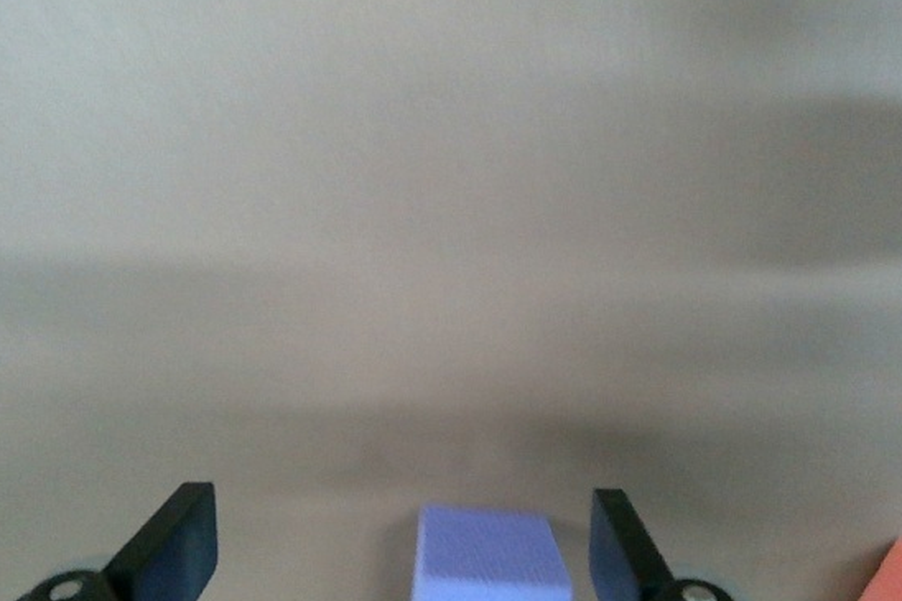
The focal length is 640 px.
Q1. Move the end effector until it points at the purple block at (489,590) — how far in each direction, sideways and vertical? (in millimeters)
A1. 27 mm right and 61 mm down

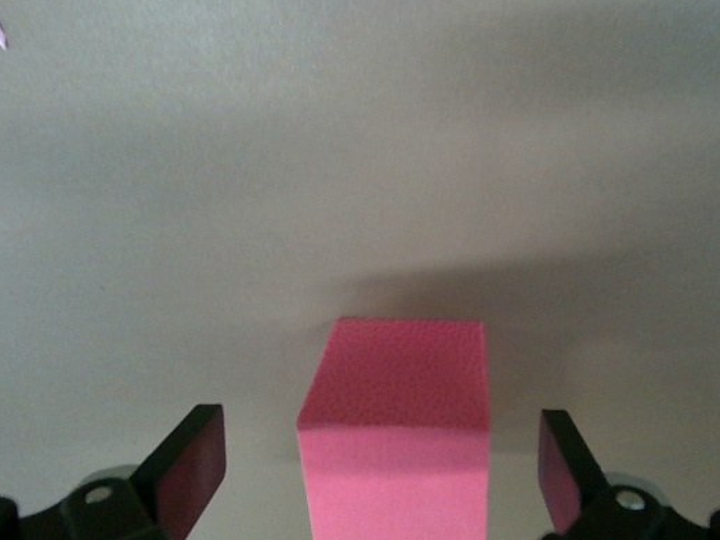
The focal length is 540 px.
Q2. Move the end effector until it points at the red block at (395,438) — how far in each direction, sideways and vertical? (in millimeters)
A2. 4 mm right and 1 mm down

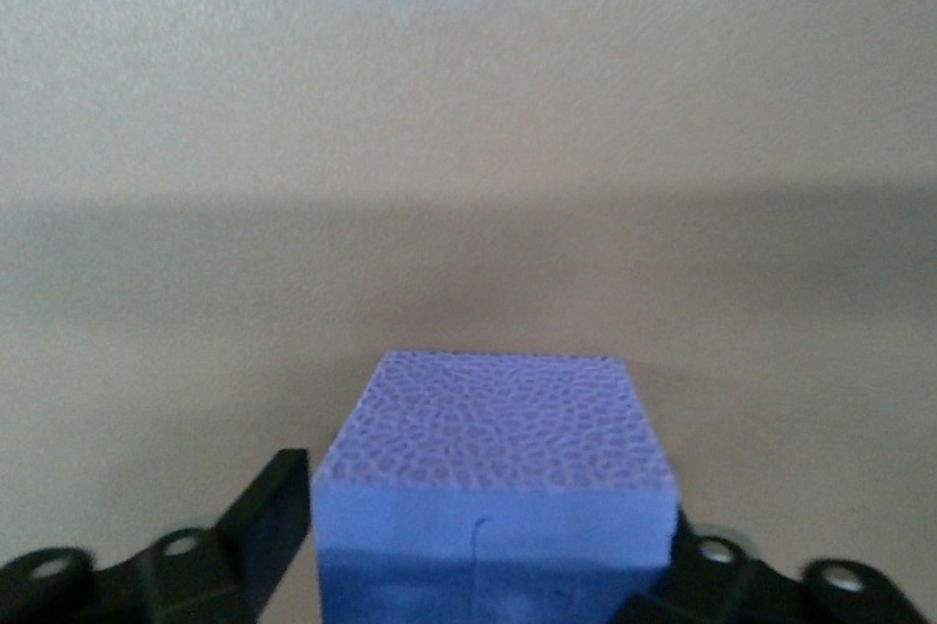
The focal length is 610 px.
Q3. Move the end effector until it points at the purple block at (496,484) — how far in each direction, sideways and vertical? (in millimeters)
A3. 9 mm right and 33 mm up

